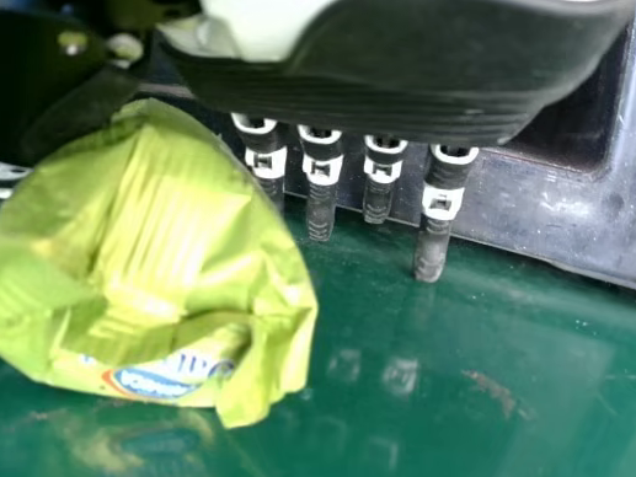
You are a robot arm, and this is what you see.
**Question:** Estimate how far pixel <460, 374> lies from pixel <178, 412> in the physical scene.
**Answer:** 7 cm.

**Question:** Estimate how far pixel <469, 402> lies from pixel <600, 357> in the physical scene.
**Answer:** 6 cm.

**Question:** Estimate how far pixel <514, 230> lies from pixel <318, 379> in the physical scene.
**Answer:** 13 cm.

**Question:** Depth estimate for pixel <605, 242>, please.
**Answer:** 17 cm.

**Question:** Pixel <469, 402> closer than 7.2 cm to the lens? Yes or no?
**Answer:** No.

**Question:** Pick the nearer of pixel <460, 374> and pixel <178, 412>.
**Answer:** Pixel <178, 412>.

**Question:** Range to pixel <318, 379>?
**Answer:** 11 cm.

